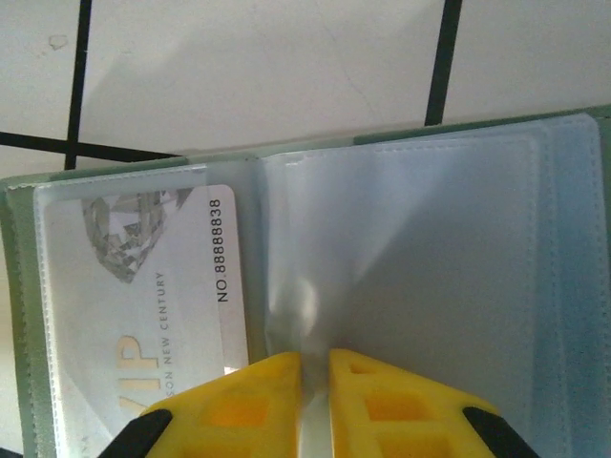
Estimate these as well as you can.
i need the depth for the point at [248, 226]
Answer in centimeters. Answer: 9.2
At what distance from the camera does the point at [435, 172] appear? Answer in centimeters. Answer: 8.5
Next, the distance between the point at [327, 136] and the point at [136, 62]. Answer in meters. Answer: 0.059
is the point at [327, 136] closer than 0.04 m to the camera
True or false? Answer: false
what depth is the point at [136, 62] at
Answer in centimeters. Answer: 10.4
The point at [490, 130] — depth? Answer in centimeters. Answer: 8.4
